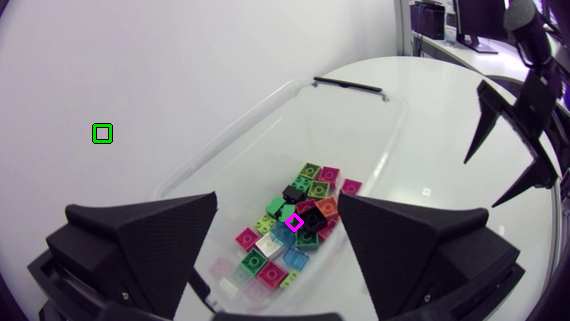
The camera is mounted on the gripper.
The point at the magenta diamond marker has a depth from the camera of 29.1 centimetres.
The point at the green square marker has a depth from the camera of 30.6 centimetres.
